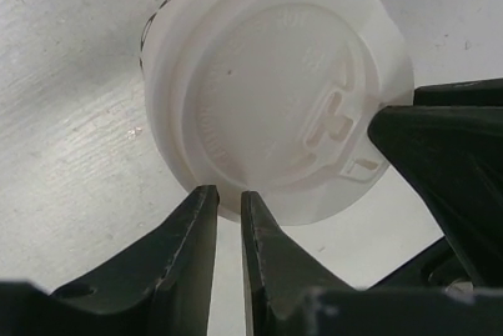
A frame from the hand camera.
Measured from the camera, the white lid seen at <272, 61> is 0.143 m away.
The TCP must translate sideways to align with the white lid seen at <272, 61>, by 0.013 m to the right.
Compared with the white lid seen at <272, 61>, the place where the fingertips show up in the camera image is lower.
